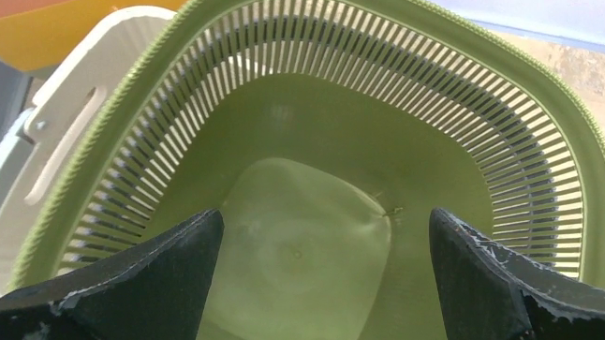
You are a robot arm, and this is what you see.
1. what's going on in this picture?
a gripper with two dark fingers is held over an empty green plastic basket with slotted sides, with a white plastic item beside it.
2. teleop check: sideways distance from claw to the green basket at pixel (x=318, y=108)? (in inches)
0.7 inches to the left
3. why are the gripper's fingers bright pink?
they aren't pink, they're black or dark grey.
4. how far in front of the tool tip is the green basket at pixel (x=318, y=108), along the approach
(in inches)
~6.9 inches
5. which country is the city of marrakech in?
morocco
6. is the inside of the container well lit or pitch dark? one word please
lit
